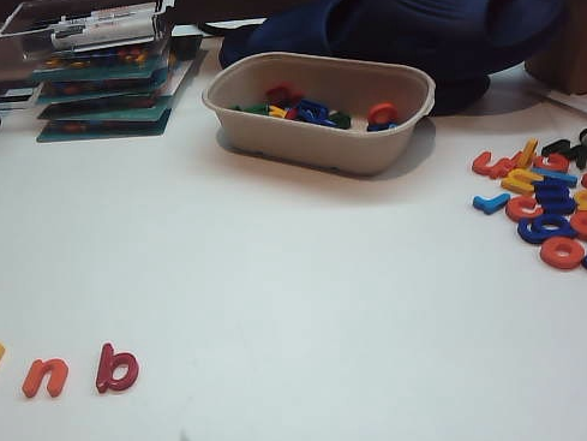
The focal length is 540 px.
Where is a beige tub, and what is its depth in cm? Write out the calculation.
Pixel: (322, 136)
Opposite edges: (202, 100), (417, 124)
Apparent span = sqrt((417 - 202)^2 + (124 - 100)^2) = 216 px
True span: about 17.7 cm
Distance = focal length * true span / apparent span = 540 * 17.7 / 216 = 44.2 cm
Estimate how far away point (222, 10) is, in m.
0.66
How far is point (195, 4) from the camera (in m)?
0.66
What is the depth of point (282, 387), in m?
0.31
